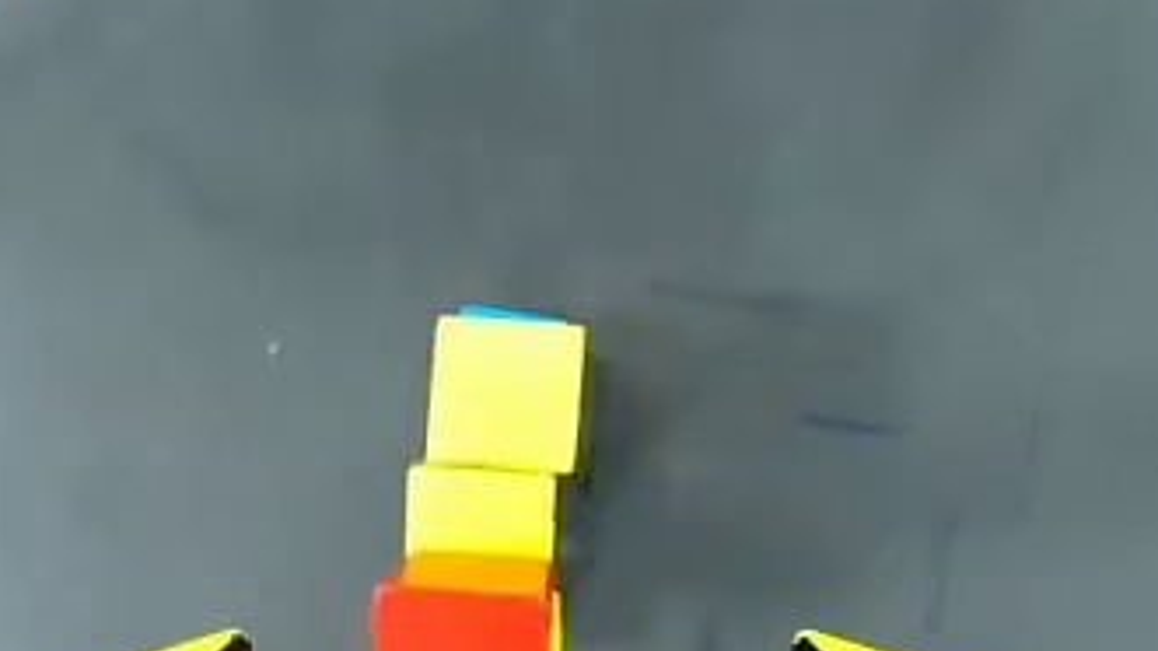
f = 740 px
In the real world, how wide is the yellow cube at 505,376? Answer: Maybe 3.1 cm.
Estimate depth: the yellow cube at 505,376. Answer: It's about 15.0 cm away.
